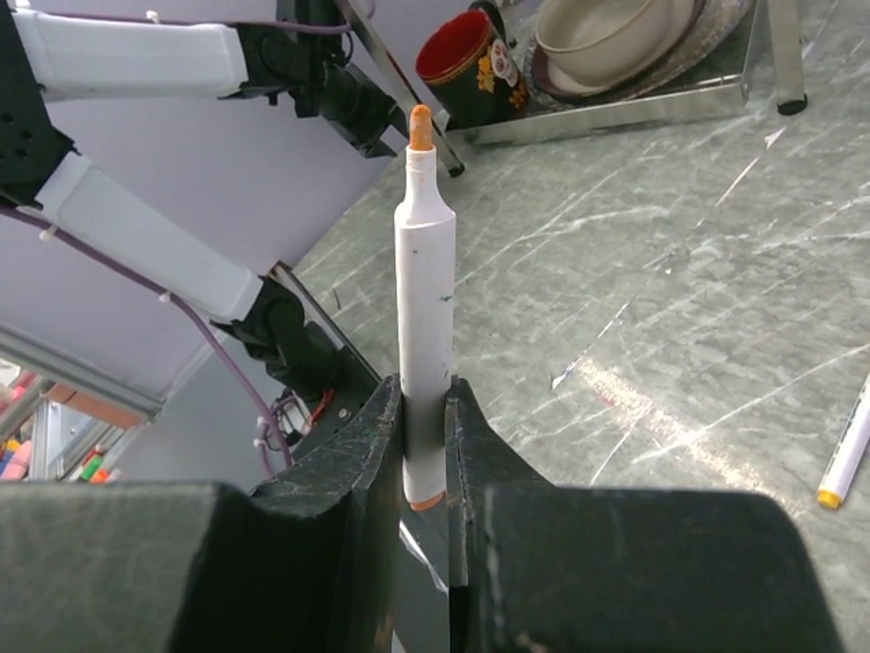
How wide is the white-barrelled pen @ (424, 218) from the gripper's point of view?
1.2 cm
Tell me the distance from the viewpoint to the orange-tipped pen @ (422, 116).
10.1 cm
